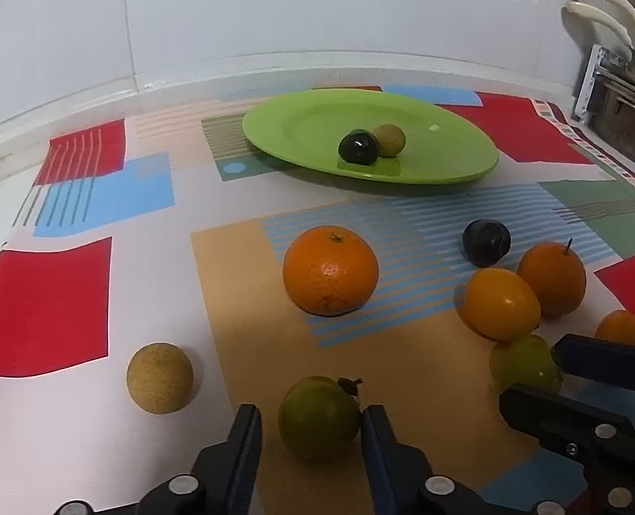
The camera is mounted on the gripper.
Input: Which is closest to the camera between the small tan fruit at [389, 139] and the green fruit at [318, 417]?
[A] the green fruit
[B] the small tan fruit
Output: A
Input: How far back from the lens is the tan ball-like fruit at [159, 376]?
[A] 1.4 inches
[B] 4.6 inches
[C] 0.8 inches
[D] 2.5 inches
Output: B
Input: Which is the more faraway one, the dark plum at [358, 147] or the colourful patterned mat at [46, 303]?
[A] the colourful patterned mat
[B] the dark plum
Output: B
